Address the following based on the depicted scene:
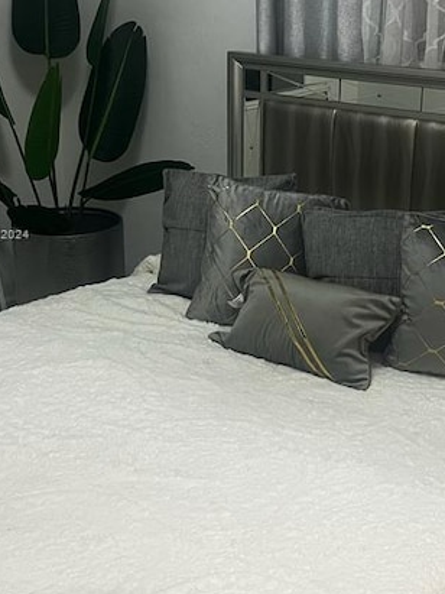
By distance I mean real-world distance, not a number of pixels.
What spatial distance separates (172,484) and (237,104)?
164 cm

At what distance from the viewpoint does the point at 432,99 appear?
273cm

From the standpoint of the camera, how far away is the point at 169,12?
348 cm

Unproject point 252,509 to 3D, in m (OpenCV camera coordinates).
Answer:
(0.06, 0.39, 1.77)

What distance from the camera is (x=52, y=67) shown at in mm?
3280

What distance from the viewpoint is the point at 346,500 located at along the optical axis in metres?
1.79

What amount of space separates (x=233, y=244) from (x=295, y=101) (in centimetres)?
66

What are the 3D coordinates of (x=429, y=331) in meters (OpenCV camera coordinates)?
(0.51, 0.08, 2.26)

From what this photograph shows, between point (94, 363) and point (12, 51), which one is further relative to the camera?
point (12, 51)

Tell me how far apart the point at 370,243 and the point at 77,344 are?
2.69 ft

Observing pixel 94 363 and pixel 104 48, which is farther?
pixel 104 48

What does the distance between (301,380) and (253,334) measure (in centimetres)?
20

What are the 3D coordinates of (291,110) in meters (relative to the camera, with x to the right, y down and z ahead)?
(0.22, -0.61, 3.04)

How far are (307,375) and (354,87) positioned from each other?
3.37 feet

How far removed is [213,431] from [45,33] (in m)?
2.04

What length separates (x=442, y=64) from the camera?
2745 mm

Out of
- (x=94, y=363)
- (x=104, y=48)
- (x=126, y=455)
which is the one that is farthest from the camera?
(x=104, y=48)

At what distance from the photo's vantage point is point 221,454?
197 centimetres

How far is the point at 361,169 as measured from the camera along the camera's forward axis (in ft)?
9.58

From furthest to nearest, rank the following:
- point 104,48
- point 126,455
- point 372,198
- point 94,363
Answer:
1. point 104,48
2. point 372,198
3. point 94,363
4. point 126,455

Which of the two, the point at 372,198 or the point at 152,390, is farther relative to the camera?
the point at 372,198

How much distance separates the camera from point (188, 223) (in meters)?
2.86

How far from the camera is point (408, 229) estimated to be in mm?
2350
